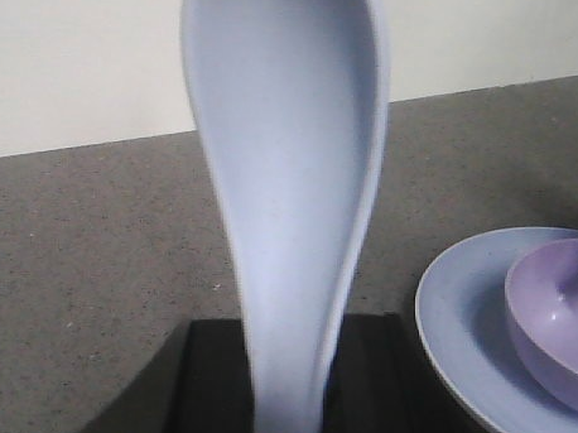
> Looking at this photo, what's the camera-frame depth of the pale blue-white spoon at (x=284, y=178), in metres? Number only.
0.114
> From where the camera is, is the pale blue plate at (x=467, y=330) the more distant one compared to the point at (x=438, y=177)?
Nope.
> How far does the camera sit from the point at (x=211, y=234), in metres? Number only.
0.543
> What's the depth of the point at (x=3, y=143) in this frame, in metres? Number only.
0.652
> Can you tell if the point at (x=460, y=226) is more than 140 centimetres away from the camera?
Nope.
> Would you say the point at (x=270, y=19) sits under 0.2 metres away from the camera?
Yep.
